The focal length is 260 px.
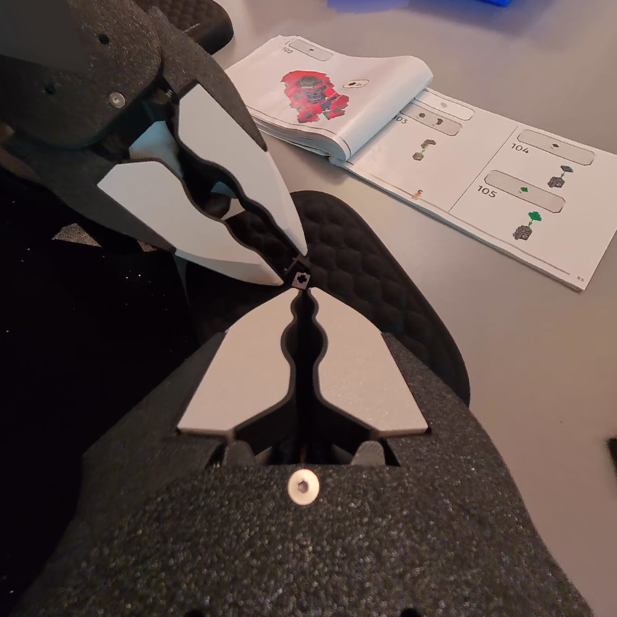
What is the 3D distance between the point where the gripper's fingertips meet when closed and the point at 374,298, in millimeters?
39

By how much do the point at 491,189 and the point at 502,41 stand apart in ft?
0.68

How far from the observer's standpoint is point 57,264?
19.7 centimetres

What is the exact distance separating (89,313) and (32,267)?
49 millimetres

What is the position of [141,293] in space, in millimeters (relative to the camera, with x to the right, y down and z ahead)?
(-124, -11, 193)

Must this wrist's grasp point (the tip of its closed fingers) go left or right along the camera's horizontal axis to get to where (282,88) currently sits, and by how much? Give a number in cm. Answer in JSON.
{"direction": "left", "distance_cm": 2.4}

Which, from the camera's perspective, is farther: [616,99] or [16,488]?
[616,99]

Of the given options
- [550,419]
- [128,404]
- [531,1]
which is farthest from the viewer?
[531,1]

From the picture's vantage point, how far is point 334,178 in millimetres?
210

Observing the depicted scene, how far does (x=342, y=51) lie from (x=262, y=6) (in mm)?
159

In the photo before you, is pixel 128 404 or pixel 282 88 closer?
pixel 128 404

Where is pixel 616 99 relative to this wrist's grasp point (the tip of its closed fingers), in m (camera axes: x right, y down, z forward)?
(0.263, -0.169, 0.076)

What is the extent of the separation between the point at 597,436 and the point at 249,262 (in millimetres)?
195

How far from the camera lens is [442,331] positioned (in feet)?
0.46

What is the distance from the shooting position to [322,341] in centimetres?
9.4

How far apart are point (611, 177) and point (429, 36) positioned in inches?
9.25

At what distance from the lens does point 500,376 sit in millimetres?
143

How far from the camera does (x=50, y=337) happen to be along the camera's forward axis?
0.17 metres

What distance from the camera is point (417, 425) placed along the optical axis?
6.5cm

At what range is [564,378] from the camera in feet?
0.46

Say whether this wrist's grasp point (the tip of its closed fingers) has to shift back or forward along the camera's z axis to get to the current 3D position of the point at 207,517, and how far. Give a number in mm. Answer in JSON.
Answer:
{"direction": "back", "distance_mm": 99}

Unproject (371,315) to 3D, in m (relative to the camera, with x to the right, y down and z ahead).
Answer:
(0.035, 0.004, 0.143)

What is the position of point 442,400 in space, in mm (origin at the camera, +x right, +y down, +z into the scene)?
(37, 26, 72)

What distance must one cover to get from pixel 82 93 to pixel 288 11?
0.36 m

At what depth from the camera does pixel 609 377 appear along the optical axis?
0.455 ft

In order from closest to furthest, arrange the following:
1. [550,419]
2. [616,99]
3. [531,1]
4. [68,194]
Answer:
[68,194] < [550,419] < [616,99] < [531,1]

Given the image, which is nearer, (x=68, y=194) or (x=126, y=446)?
(x=126, y=446)
